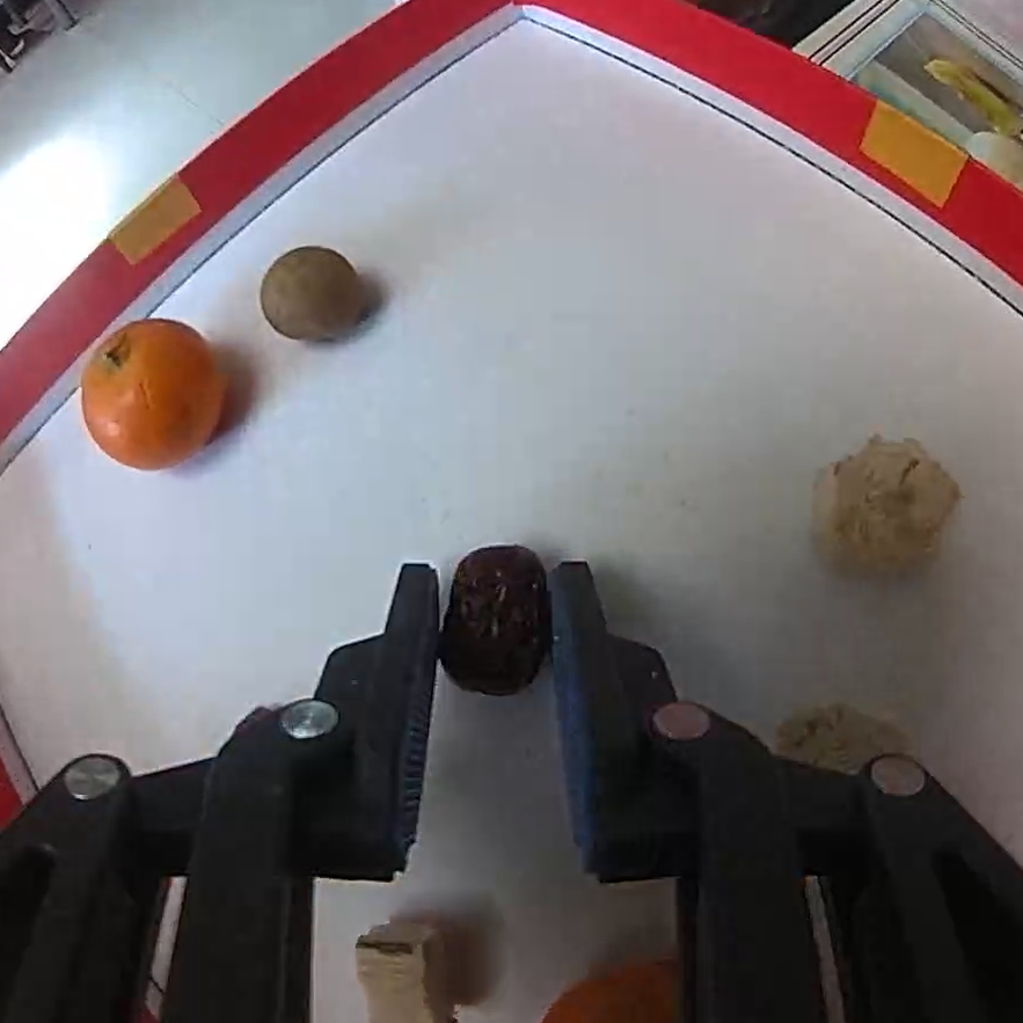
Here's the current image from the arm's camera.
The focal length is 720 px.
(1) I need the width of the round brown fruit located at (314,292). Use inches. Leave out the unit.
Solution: 1.0
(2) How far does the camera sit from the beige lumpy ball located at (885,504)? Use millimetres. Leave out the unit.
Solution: 104
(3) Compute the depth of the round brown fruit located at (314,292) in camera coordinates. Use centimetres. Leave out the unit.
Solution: 15.0
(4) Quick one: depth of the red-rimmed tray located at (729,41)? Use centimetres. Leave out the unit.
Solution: 14.6
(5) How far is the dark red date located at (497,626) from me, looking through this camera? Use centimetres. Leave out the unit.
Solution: 11.4
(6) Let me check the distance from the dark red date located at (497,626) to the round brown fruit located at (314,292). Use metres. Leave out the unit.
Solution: 0.081
